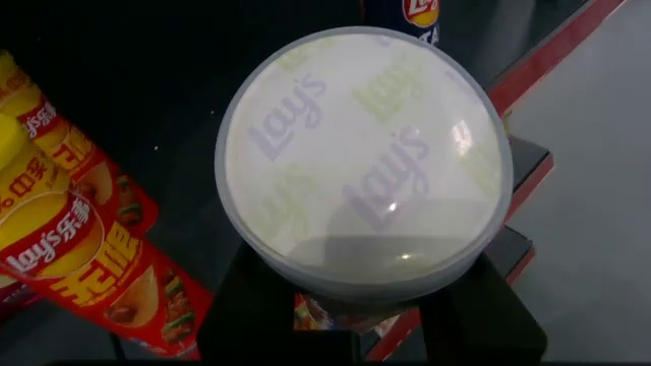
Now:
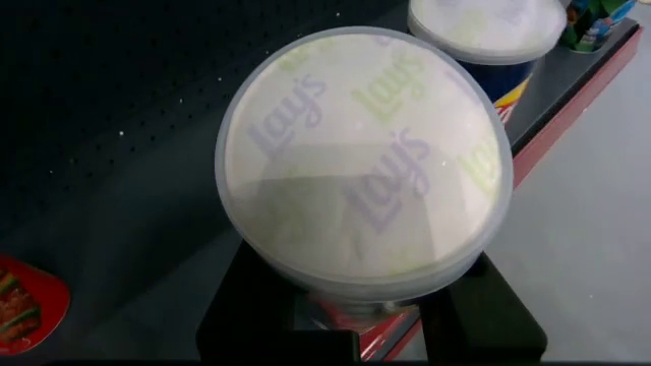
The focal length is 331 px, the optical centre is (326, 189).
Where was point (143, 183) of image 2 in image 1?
[208, 140]
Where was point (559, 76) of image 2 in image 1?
[548, 15]
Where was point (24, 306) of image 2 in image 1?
[134, 199]
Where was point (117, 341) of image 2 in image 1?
[191, 229]
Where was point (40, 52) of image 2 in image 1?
[141, 42]
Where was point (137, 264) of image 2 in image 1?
[204, 186]
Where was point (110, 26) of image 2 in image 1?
[182, 22]
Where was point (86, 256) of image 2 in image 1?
[170, 186]
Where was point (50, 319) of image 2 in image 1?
[148, 217]
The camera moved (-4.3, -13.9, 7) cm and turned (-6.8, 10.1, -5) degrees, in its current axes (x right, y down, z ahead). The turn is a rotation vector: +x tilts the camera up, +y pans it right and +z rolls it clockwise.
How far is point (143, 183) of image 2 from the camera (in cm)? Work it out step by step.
In image 1: (208, 140)
Lens distortion: small
Without the rotation = (208, 140) rotated by (6.8, -10.1, 5) degrees = (140, 79)
Parallax in y = 79 − 183 = -104 px
Pixels from centre = 79 − 189 = -110 px
Depth = (focal length × move down − pixels from centre × move ahead) / parallax = (331 × (-13.9) − (-110) × 7) / (-104) = (-4600.9 − (-770)) / (-104) = -3830.9 / (-104) = 36.8 cm
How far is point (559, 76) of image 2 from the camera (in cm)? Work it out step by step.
In image 1: (548, 15)
Lens distortion: small
Without the rotation = (548, 15) rotated by (6.8, -10.1, 5) degrees = (498, 0)
Parallax in y = 0 − 76 = -76 px
Pixels from centre = 0 − 189 = -189 px
Depth = (focal length × move down − pixels from centre × move ahead) / parallax = (331 × (-13.9) − (-189) × 7) / (-76) = (-4600.9 − (-1323)) / (-76) = -3277.9 / (-76) = 43.1 cm
